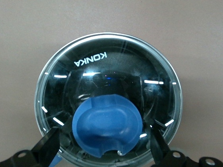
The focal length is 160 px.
Is the blue knob at <107, 124>'s width under 9 centimeters? yes
What depth does the camera see the blue knob at <107, 124> at? 13.3 centimeters
